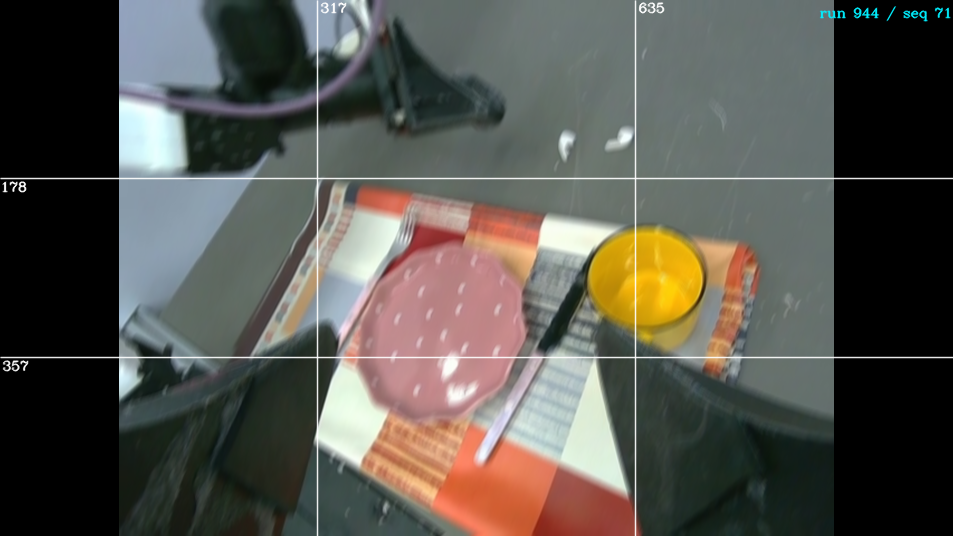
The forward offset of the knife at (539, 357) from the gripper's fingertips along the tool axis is 13 cm.
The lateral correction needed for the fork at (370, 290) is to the left.
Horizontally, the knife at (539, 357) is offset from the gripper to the right.
